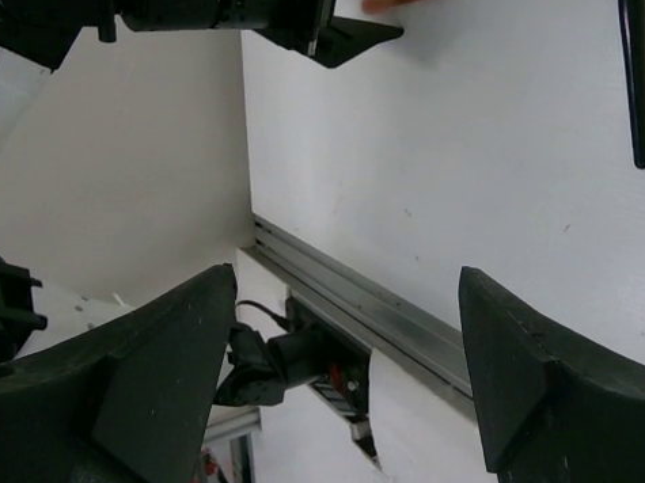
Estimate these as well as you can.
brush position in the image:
Not visible
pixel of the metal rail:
<367, 312>
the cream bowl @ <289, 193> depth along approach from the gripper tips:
No cream bowl in this image
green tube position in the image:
No green tube in view
